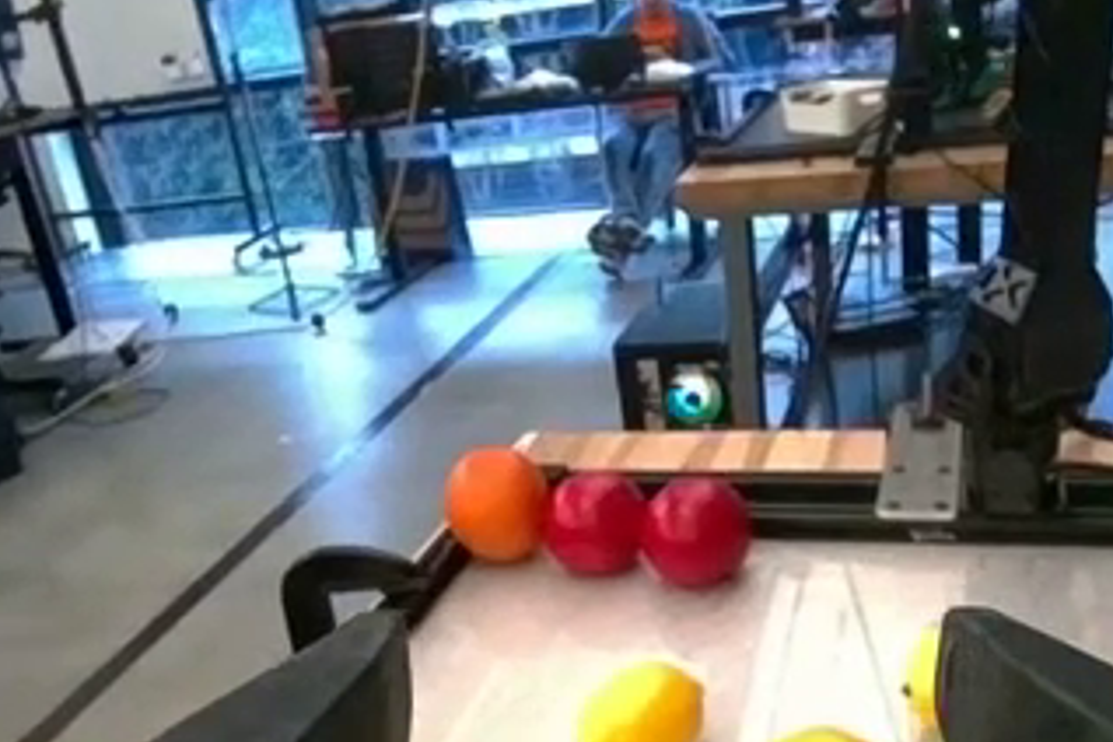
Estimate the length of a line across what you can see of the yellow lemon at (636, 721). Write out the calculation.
True size: about 5.9 cm
Edge pixels: (582, 721), (701, 721)
Size in pixels = 701 - 582 = 119 px
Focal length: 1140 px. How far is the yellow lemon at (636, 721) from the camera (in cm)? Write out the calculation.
Depth = focal length * true size / size in pixels = 1140 * 5.9 / 119 = 56.5 cm
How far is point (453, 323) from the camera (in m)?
4.203
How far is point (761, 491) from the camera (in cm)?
82.2
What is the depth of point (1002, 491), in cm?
72.3
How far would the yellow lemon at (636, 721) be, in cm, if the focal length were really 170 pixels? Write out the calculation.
Depth = focal length * true size / size in pixels = 170 * 5.9 / 119 = 8.4 cm
